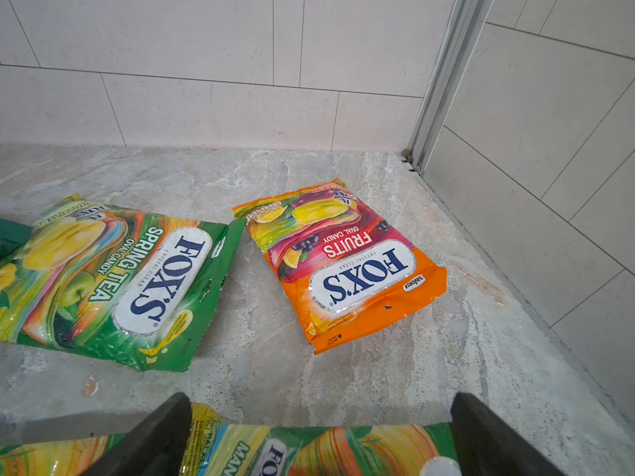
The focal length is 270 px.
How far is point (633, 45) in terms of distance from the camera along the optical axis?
0.220 meters

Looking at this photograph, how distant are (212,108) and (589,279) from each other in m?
0.472

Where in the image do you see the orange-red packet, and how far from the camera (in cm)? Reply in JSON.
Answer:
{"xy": [348, 263], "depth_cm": 21.2}

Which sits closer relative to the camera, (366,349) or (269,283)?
(366,349)

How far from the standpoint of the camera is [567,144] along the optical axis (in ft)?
0.870

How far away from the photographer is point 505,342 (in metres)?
0.212

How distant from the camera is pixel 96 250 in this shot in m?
0.196

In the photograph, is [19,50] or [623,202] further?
[19,50]

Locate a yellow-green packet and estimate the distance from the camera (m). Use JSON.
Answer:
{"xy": [323, 450], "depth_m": 0.124}

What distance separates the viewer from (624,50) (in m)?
0.225

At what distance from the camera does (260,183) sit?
338 millimetres

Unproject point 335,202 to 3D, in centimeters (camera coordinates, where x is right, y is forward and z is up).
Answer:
(1.7, 25.7, 3.0)

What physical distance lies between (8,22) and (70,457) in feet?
1.327

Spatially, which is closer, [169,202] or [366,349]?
[366,349]

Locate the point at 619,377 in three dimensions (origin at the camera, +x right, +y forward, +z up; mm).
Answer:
(267, 226, -115)

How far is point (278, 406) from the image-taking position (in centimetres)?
16.2

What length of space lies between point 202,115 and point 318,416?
0.380m

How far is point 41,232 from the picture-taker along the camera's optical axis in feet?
0.676

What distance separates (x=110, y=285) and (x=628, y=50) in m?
0.431
